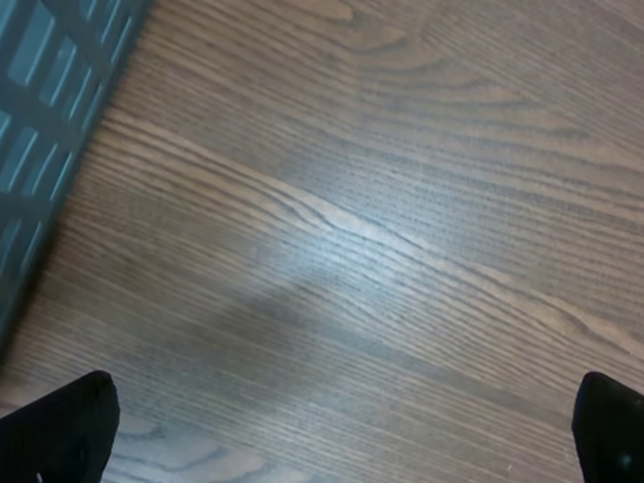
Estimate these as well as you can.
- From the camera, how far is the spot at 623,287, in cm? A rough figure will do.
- It's 30cm away.
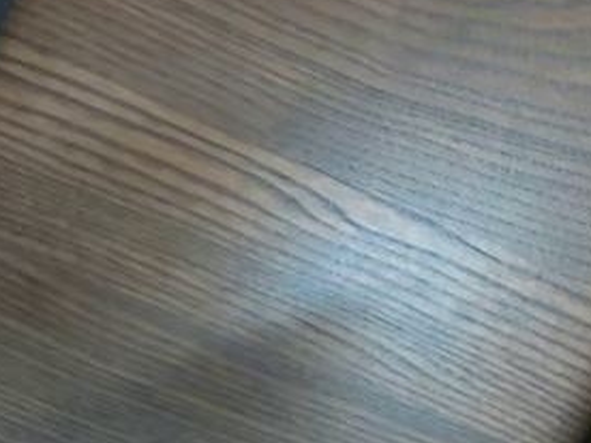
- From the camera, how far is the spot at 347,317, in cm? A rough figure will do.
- It's 27cm away.
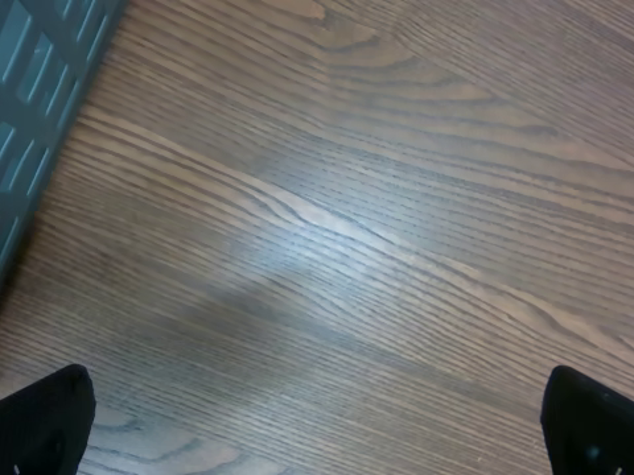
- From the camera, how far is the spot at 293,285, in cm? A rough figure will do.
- It's 27cm away.
